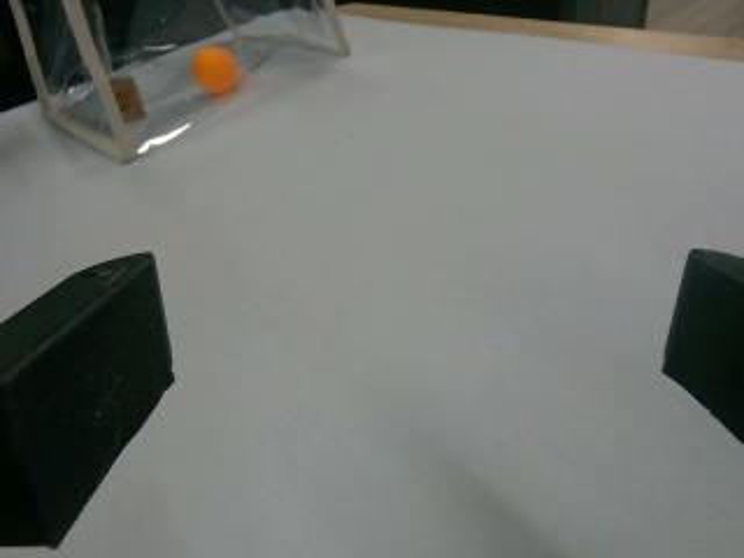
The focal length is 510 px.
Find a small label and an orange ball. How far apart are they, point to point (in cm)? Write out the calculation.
Small label: at (122, 84), depth ≈ 36.9 cm
Orange ball: at (215, 66), depth ≈ 45.8 cm
Gap in the image plane ≈ 6.4 cm
Depth gap = 45.8 - 36.9 = 8.9 cm
Total distance = sqrt(gap in the image plane^2 + depth gap^2) = sqrt(6.4^2 + 8.9^2) = 11.0 cm
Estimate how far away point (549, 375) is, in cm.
18.1
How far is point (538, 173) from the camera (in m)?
0.28
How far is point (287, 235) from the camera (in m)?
0.28
